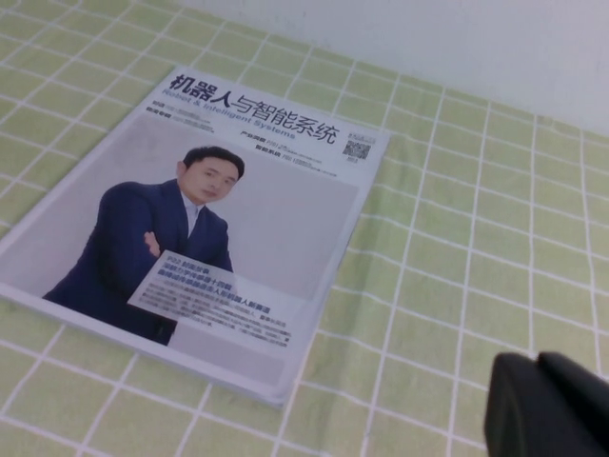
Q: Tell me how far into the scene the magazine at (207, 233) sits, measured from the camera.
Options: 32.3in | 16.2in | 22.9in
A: 16.2in
